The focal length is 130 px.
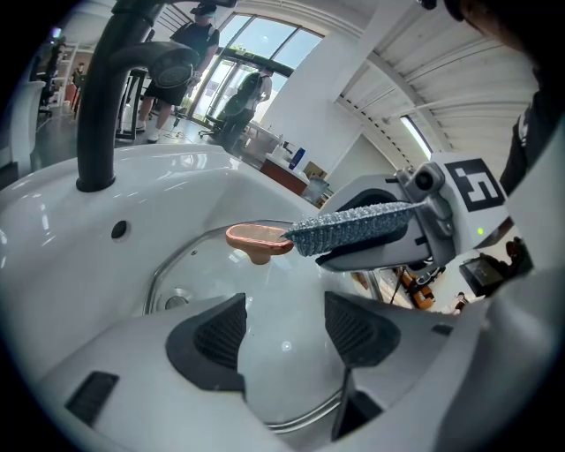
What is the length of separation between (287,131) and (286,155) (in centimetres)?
255.5

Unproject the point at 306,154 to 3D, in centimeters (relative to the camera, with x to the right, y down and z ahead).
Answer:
(62.0, -184.3, 315.0)

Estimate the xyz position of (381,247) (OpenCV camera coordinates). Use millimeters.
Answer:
(85, 19, 98)

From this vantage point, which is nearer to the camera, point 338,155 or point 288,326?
point 288,326

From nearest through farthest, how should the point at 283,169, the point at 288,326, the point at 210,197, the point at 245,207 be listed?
the point at 288,326 → the point at 210,197 → the point at 245,207 → the point at 283,169

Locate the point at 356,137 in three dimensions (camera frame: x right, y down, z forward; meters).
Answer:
(1.904, -2.292, 2.816)

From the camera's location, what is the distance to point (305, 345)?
166mm

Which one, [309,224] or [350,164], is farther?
[350,164]

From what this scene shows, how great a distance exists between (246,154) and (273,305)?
11.057 ft

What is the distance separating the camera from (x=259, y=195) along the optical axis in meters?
0.314

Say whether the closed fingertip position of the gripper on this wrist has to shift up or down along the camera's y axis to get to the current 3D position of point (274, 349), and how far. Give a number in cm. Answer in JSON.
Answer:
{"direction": "down", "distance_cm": 12.6}

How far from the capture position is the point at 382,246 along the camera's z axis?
0.098 metres

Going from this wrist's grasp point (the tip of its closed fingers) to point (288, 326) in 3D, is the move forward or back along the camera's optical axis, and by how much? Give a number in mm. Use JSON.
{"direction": "forward", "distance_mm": 72}

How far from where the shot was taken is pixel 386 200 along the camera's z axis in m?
0.117

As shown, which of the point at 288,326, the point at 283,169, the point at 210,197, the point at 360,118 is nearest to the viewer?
the point at 288,326

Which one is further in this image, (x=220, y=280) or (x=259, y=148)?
(x=259, y=148)

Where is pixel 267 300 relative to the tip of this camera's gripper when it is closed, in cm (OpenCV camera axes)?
(-3.2, 7.1, 9.3)

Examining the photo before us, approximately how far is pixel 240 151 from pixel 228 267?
131.01 inches

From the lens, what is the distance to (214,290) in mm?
184

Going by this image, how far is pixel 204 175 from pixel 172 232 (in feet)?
0.380

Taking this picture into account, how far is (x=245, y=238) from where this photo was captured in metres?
0.133

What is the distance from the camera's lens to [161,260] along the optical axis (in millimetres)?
155

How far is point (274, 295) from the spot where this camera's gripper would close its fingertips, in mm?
125

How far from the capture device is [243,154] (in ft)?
9.126

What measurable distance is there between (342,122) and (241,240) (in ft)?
12.947

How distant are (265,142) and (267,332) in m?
3.441

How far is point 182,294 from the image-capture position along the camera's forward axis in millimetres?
155
